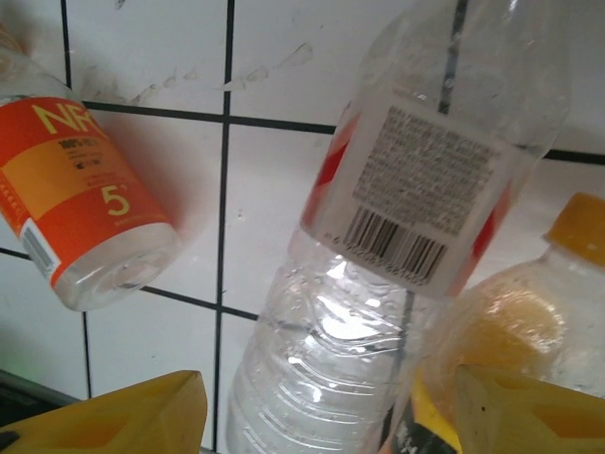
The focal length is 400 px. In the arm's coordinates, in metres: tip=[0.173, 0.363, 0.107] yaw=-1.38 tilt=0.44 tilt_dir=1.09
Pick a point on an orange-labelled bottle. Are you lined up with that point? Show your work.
Orange-labelled bottle: at (90, 210)
Going straight down, the gripper lands at: (396, 279)
Gap right in the picture ≈ -0.119 m
Gap up in the picture ≈ 0.036 m
Picture right, in the arm's axes = (cos(yaw), sin(yaw)) = (cos(-1.38), sin(-1.38)) = (0.190, -0.982)
Picture up, in the arm's axes = (-sin(yaw), cos(yaw)) = (0.982, 0.190)
Move = gap right × picture right + gap up × picture up = -0.119 × (0.190, -0.982) + 0.036 × (0.982, 0.190) = (0.013, 0.124) m
New position = tip + move = (0.173, 0.363) + (0.013, 0.124) = (0.186, 0.487) m
Length of the move = √(0.013² + 0.124²) = 0.125 m
Lined up (within 0.02 m)? 0.125 ≥ 0.02, so no
